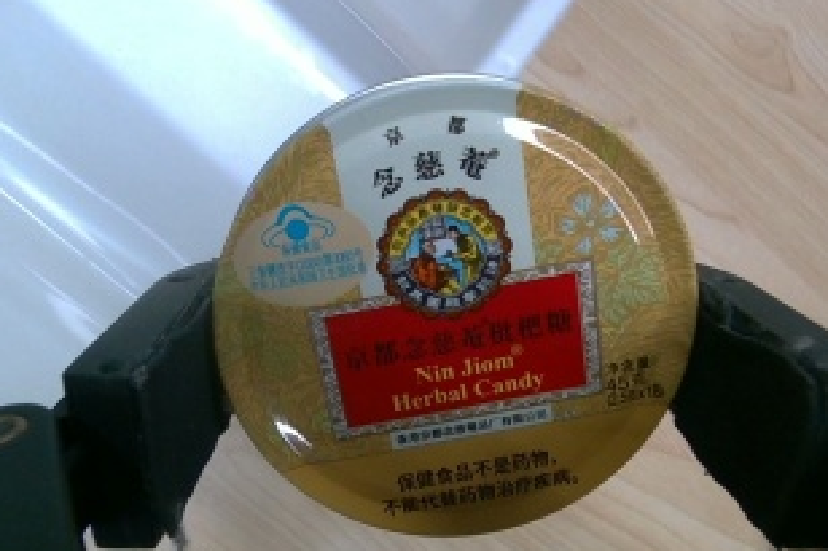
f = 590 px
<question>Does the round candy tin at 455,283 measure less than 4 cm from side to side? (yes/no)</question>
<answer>No.</answer>
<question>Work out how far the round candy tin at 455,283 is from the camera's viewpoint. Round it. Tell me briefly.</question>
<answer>8 cm.</answer>
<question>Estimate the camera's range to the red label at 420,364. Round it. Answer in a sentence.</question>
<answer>The depth is 8 cm.</answer>
